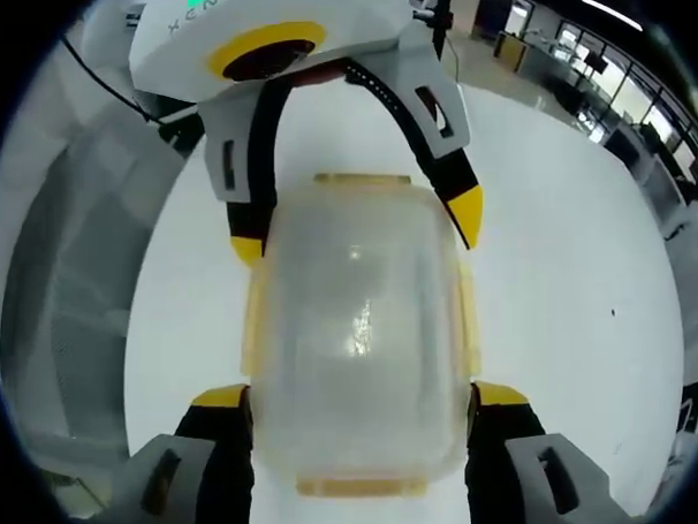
Would you say point 167,158 or the container at 359,333 is farther from the camera? Use a full sentence.
Answer: For point 167,158 versus the container at 359,333, the deeper object is point 167,158.
How far away does point 213,397 sit from the point where this was shot? No need to be exact. Use a full sentence.
Answer: From the look of it, point 213,397 is 8 cm from the camera.
Camera-to-point 349,183 range? No need to be exact. Use a full sentence.
Answer: Along the camera's viewing axis, point 349,183 is 19 cm out.
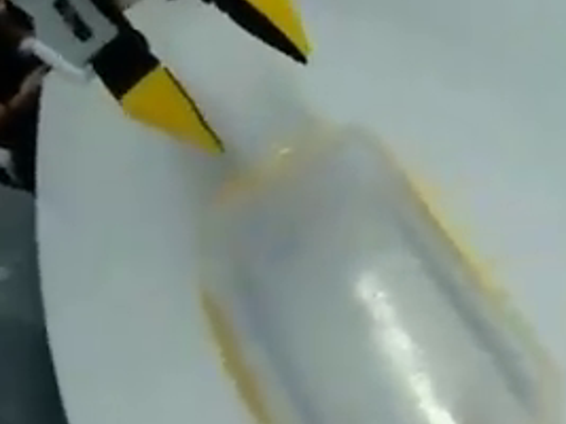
Would you say the yellow latches at 238,374 or point 314,189 is farther from the camera? Use a full sentence.
Answer: For the yellow latches at 238,374 versus point 314,189, the deeper object is point 314,189.
How far away does point 393,342 sit from the point where this was shot? No need to be exact. Use a full sentence.
Answer: From the look of it, point 393,342 is 23 cm from the camera.
Camera-to-point 87,246 range? No need to be exact. Use a full sentence.
Answer: Along the camera's viewing axis, point 87,246 is 37 cm out.
